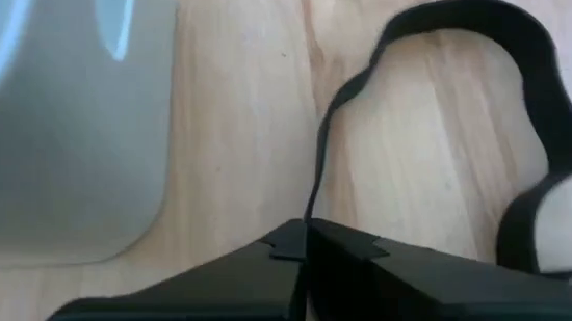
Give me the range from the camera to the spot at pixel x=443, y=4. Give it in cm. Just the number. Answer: 12.8
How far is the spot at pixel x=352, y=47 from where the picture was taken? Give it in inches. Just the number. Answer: 5.0
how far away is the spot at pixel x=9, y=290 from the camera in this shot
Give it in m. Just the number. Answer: 0.098
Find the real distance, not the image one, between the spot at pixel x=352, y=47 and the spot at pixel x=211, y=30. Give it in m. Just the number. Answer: 0.053
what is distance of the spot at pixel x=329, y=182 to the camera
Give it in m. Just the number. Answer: 0.111
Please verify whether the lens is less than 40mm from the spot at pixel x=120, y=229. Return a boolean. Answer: False
